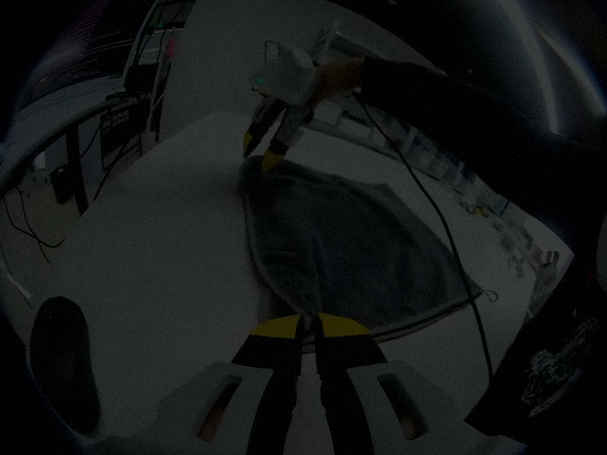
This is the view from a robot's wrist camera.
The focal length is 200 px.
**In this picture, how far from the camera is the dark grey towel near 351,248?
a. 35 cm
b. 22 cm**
b.

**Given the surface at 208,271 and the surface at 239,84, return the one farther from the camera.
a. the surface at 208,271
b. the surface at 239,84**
b.

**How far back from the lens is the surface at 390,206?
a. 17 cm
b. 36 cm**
b.

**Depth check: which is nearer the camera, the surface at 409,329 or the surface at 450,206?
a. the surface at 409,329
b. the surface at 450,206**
a.

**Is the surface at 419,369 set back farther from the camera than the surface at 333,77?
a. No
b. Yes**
a.

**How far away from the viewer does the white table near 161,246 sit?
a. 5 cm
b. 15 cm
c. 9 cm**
b.

